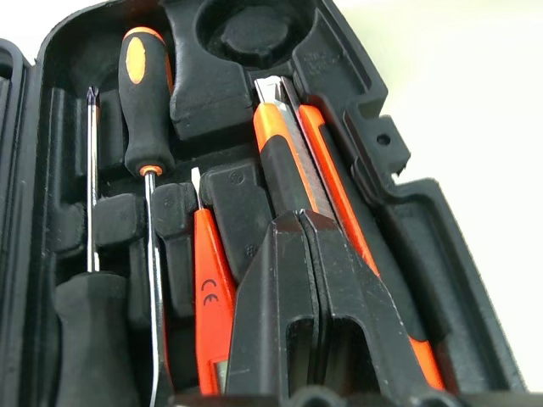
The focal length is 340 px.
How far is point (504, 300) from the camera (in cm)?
11.8
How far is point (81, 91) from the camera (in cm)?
16.8
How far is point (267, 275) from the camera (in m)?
0.07
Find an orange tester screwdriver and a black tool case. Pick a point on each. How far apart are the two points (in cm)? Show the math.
Orange tester screwdriver: pixel (215, 290), depth ≈ 10.8 cm
Black tool case: pixel (225, 44), depth ≈ 16.4 cm
Offset in the image plane ≈ 10.7 cm
Depth offset = 16.4 - 10.8 = 5.6 cm
Straight-line distance = √(offset in the image plane² + depth offset²) = √(10.7² + 5.6²) = 12.1 cm
